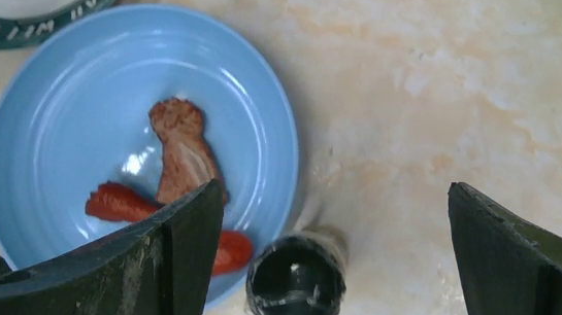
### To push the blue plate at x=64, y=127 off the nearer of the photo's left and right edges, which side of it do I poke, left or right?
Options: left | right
right

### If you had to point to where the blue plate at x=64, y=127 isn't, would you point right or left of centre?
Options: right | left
right

